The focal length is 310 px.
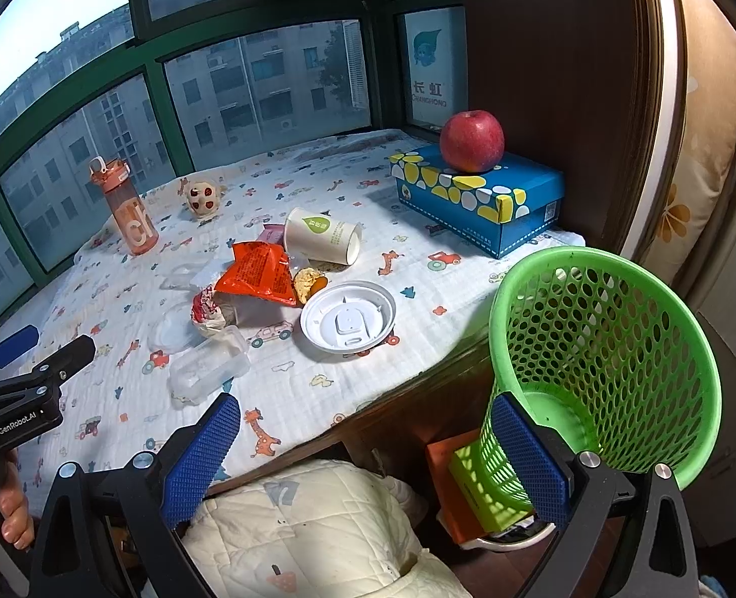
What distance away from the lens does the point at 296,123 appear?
0.776 m

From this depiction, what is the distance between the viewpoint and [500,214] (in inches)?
12.39

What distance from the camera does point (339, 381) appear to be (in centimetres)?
27.0

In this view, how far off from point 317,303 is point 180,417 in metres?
0.190

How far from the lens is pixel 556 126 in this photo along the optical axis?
12.78 inches

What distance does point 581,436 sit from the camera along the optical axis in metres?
0.352

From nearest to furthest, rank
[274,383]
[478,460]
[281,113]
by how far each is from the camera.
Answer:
1. [274,383]
2. [478,460]
3. [281,113]

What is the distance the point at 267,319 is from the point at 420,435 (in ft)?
1.051

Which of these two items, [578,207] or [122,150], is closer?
[578,207]

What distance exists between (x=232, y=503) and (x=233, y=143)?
0.834 metres

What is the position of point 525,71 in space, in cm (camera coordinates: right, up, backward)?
(22.9, 33.1, -31.4)

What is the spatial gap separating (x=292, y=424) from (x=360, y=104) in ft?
3.016

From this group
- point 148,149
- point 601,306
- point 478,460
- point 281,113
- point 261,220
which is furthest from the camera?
point 281,113

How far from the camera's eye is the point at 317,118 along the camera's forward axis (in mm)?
796

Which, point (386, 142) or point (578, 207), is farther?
point (386, 142)

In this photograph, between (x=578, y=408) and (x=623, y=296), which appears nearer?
(x=623, y=296)

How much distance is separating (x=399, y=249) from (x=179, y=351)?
12.22 inches

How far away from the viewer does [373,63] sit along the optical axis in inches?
28.24

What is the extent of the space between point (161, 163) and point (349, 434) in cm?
82.1

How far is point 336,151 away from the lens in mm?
755

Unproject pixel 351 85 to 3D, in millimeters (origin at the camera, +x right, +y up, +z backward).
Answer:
(-45, 644, -773)

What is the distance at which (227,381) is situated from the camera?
282 mm

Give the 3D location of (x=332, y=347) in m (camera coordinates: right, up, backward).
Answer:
(-0.033, -0.045, -0.285)
